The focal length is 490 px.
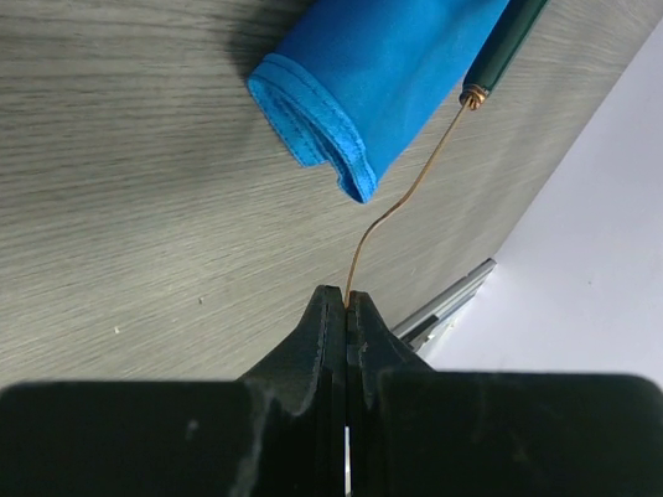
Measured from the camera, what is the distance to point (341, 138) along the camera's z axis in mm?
128

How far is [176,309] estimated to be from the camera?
0.182 m

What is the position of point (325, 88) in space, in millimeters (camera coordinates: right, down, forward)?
(-1, -39, 118)

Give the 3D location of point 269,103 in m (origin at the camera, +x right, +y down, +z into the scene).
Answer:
(-0.017, -0.041, 0.136)

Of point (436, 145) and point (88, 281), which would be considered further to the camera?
point (436, 145)

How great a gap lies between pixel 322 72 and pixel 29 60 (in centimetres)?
6.1

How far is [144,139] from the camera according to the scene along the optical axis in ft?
0.400

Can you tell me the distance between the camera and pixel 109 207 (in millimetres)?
128

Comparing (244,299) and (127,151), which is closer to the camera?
(127,151)

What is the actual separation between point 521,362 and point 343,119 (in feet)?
2.597

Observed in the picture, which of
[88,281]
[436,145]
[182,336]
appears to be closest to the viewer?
[88,281]

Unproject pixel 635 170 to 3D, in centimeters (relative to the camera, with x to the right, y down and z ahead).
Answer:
(40.5, -10.4, 62.3)

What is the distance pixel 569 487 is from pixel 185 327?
0.597 ft

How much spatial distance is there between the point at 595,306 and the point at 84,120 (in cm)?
75.9

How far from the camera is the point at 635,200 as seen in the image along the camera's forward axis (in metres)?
0.633

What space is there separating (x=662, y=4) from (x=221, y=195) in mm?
560

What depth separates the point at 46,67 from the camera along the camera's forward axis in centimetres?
9.4

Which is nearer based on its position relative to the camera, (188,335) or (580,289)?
(188,335)

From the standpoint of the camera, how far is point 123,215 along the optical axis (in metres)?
0.133

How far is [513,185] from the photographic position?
50.3 cm

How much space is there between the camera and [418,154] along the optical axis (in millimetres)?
258

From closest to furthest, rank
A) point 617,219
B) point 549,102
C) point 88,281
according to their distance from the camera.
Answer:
point 88,281 < point 549,102 < point 617,219

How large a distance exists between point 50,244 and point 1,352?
0.118ft
